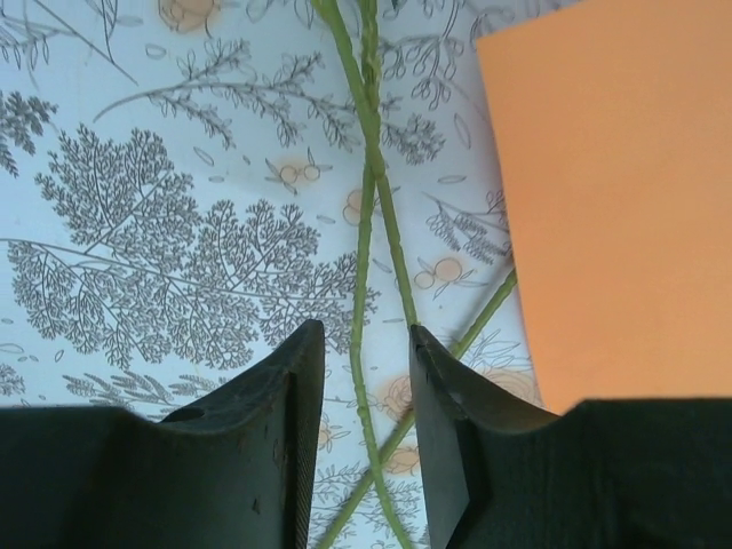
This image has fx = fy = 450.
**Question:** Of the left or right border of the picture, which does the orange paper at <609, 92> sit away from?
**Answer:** left

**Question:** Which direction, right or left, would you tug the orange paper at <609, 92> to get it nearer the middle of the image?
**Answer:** left

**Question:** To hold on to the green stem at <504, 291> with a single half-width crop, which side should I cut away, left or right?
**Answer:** left

